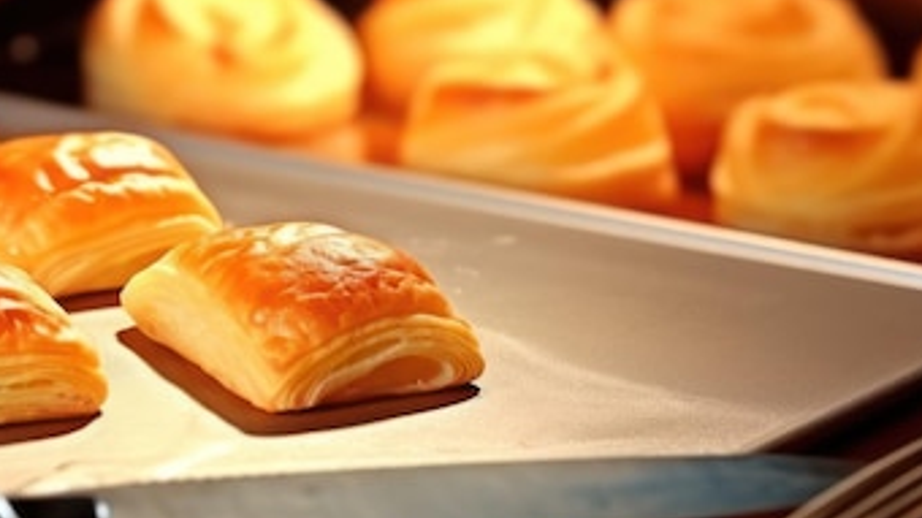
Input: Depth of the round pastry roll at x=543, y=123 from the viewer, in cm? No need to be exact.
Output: Approx. 124 cm.
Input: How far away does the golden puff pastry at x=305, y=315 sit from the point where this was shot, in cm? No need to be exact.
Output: Approx. 102 cm.
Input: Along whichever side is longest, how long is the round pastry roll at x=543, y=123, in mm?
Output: Approx. 82 mm.
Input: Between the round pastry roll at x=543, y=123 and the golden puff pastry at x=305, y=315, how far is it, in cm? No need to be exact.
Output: Approx. 24 cm.
